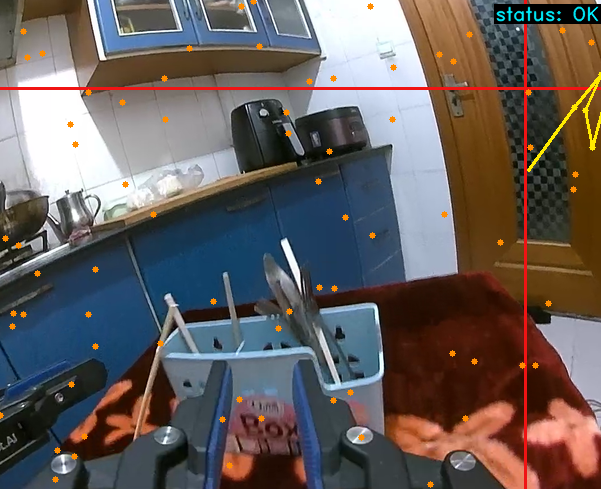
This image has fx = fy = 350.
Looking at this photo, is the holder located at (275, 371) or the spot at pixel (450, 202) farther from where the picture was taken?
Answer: The spot at pixel (450, 202)
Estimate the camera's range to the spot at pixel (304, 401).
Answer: 9.4 centimeters
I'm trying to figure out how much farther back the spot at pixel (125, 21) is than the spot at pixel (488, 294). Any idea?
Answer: 43.6 centimeters
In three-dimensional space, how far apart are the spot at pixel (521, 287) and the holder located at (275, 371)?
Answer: 145.6 centimeters
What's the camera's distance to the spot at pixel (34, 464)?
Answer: 49.8 centimeters
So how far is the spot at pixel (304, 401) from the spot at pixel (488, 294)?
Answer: 42.8 centimeters
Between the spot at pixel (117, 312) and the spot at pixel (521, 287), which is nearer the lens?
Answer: The spot at pixel (117, 312)
